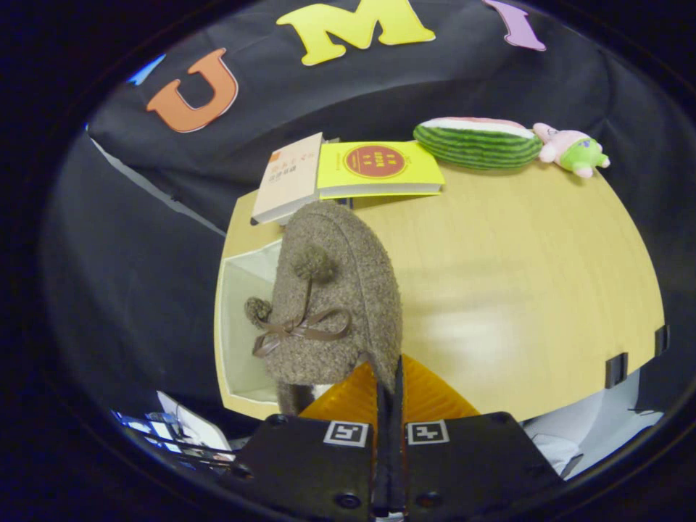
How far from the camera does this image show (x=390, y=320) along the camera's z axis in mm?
131

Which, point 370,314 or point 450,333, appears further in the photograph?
point 450,333

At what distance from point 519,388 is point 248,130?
99.4cm

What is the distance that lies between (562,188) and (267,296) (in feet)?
2.416

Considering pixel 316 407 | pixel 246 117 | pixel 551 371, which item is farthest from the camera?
pixel 246 117

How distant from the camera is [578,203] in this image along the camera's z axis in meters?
0.334

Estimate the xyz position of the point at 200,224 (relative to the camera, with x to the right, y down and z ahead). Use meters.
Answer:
(-0.634, -0.180, 0.860)

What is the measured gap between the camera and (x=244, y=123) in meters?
0.556

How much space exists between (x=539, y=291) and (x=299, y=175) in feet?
1.868

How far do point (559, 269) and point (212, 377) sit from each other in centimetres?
129.7

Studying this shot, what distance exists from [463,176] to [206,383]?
4.230 ft

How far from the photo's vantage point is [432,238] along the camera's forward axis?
1.469 feet

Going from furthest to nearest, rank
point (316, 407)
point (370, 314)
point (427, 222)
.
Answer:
point (427, 222) → point (370, 314) → point (316, 407)

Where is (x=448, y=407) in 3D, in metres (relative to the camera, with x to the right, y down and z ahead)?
(0.040, 0.072, 0.076)

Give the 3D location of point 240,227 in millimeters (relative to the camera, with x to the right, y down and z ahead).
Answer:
(-346, -123, 699)

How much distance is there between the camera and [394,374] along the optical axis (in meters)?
0.113

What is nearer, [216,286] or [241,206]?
[241,206]

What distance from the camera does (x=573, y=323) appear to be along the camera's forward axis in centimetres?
27.2

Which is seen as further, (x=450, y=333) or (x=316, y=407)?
(x=450, y=333)

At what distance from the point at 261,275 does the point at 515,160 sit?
0.591 meters

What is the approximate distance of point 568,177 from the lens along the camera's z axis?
0.358m

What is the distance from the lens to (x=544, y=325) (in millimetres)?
301

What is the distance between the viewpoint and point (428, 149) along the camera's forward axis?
0.488m
